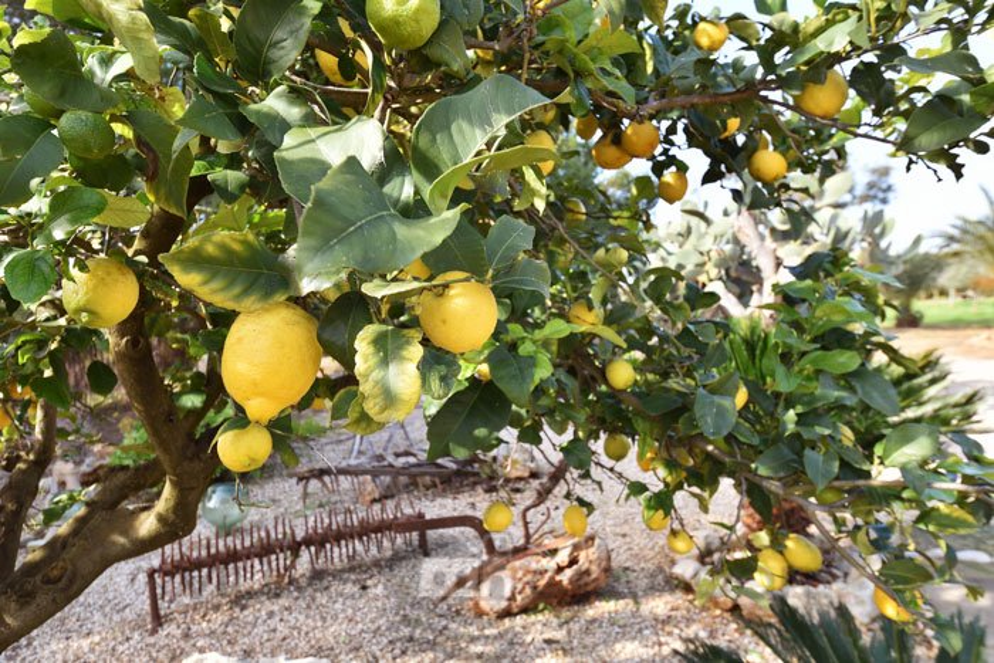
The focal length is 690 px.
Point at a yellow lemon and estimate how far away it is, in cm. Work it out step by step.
Location: (270, 359)
Opposite edges: (249, 418), (293, 304)
Apparent span = sqrt((293 - 249)^2 + (418 - 304)^2) = 122 px
Actual span: about 10.7 cm
Distance = focal length * actual span / apparent span = 690 * 10.7 / 122 = 60.5 cm
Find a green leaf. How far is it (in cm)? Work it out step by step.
Location: (361, 227)
Opposite edges: (301, 226), (452, 229)
Apparent span = sqrt((452 - 301)^2 + (229 - 226)^2) = 151 px
Actual span: about 9.9 cm
Distance = focal length * actual span / apparent span = 690 * 9.9 / 151 = 45.2 cm
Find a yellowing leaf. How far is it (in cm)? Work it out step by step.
Location: (388, 371)
Opposite edges: (385, 325), (391, 420)
Apparent span = sqrt((391 - 385)^2 + (420 - 325)^2) = 95 px
Actual span: about 7.5 cm
Distance = focal length * actual span / apparent span = 690 * 7.5 / 95 = 54.5 cm
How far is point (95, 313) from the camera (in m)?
0.840
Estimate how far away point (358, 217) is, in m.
0.459
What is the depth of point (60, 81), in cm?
64.7
